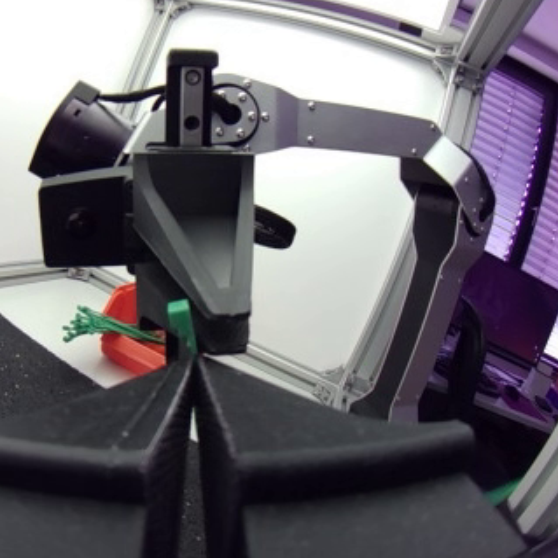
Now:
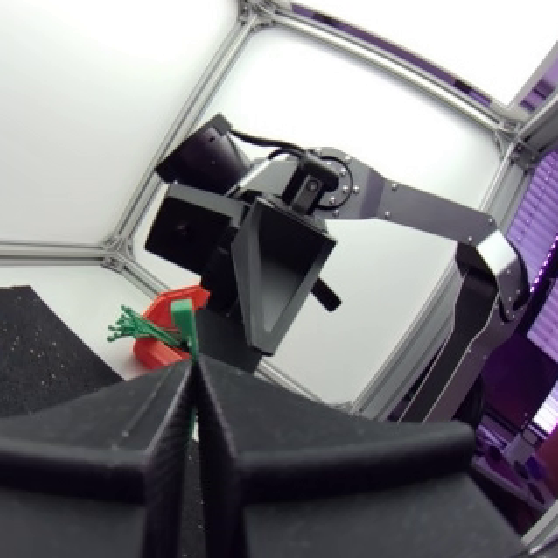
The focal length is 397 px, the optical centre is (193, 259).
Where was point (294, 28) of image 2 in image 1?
[213, 5]
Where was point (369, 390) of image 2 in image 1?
[359, 350]
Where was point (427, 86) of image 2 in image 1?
[357, 31]
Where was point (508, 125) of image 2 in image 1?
[444, 50]
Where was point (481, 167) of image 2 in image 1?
[428, 98]
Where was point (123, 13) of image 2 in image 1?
[34, 23]
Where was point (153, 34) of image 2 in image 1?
[69, 38]
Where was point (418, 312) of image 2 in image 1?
[393, 258]
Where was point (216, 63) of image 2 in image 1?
[142, 56]
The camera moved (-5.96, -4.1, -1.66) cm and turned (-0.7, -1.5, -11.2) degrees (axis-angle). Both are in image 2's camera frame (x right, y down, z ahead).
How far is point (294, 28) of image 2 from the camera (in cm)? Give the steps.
Match in image 1: (213, 5)
Lens distortion: too large to triangulate
Depth ~ 83.9 cm
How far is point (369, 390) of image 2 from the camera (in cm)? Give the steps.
Match in image 1: (359, 350)
Lens distortion: too large to triangulate
Depth ~ 74.6 cm
